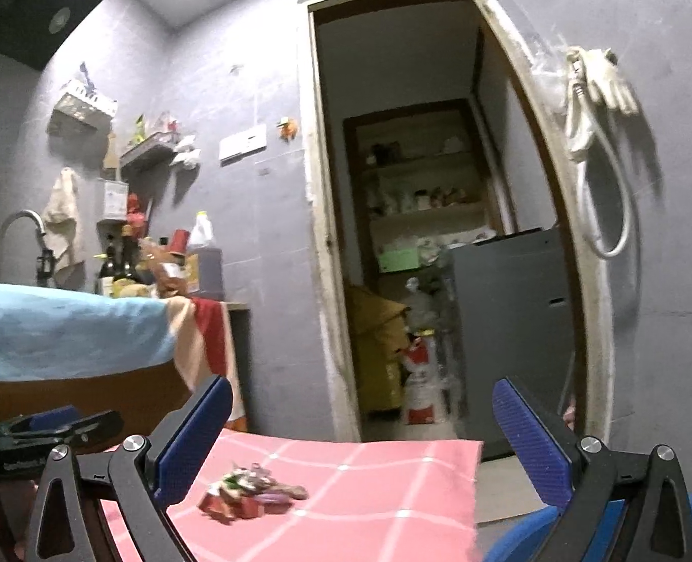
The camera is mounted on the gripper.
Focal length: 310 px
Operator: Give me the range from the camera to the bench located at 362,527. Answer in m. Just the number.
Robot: 0.20
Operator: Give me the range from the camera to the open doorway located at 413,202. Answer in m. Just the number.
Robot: 2.01
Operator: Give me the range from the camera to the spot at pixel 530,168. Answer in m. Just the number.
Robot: 1.23
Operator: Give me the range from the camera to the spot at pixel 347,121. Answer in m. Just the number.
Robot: 2.13
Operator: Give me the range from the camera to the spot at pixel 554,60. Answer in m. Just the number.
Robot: 0.60
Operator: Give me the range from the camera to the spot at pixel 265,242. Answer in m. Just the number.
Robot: 0.84
